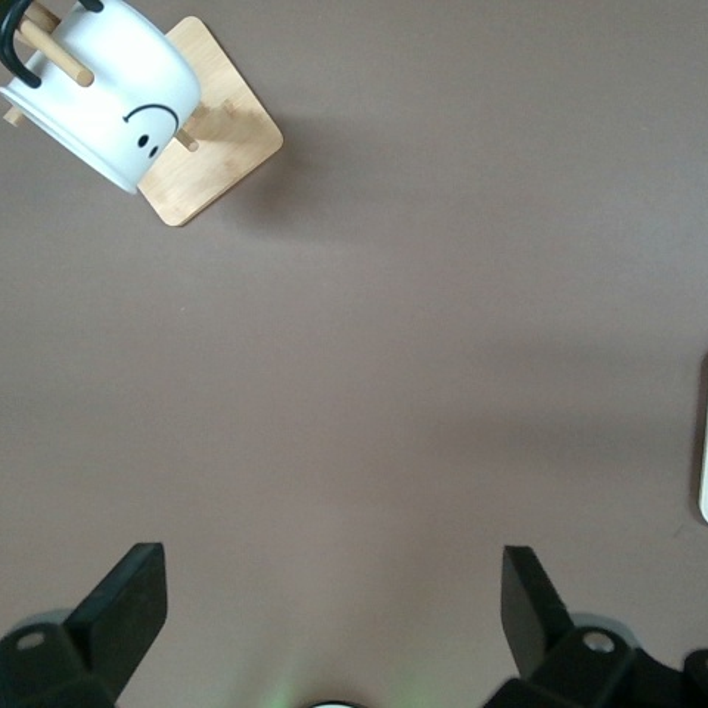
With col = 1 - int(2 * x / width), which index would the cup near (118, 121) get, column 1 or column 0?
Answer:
column 1
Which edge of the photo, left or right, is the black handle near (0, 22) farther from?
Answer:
right
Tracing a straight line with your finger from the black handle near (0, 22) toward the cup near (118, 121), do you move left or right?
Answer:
right
